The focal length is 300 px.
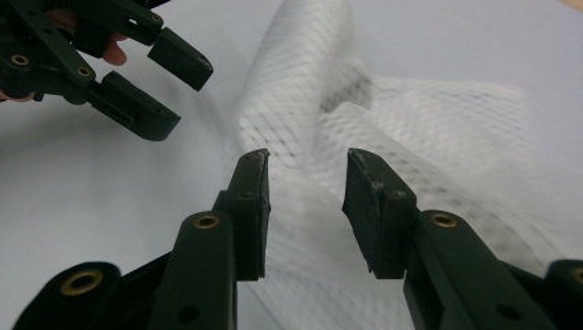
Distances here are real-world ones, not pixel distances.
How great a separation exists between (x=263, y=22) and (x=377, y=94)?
0.492 feet

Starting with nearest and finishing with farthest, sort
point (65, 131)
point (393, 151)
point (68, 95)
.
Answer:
point (68, 95)
point (393, 151)
point (65, 131)

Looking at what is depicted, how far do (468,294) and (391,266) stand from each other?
0.027m

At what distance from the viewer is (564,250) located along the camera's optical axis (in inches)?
6.18

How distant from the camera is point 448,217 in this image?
6.9 cm

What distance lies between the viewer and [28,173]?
0.248m

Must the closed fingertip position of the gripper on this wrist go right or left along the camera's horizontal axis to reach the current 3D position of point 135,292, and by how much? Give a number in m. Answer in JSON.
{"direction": "left", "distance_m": 0.039}

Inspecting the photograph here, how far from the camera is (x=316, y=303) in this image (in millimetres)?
161

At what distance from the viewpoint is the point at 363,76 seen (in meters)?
0.234

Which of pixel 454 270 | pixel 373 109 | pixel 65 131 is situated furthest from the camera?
pixel 65 131

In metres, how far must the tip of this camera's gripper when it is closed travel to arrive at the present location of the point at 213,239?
0.057

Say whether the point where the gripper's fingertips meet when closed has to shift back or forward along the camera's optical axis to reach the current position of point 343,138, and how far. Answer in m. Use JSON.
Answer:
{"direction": "forward", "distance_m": 0.078}

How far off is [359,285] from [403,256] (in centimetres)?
9.5

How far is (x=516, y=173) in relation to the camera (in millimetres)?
185

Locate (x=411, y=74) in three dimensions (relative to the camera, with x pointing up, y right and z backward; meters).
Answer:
(0.072, 0.097, -0.239)

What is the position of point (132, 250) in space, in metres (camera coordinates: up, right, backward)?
(-0.058, -0.106, -0.199)

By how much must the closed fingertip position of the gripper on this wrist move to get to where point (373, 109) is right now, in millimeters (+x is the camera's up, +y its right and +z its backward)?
(48, 53, -113)

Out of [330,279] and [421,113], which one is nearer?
[330,279]

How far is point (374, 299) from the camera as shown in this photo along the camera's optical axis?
15.6cm

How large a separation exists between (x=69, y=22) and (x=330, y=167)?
0.607ft

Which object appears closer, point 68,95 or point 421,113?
point 68,95

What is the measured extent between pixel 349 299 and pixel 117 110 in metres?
0.157

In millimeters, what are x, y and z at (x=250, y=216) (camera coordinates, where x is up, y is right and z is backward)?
(-12, -10, -71)

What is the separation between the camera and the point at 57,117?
275 mm

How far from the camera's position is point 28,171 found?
24.9 cm

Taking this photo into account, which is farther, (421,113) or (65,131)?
(65,131)

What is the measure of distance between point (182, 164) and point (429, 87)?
198 mm
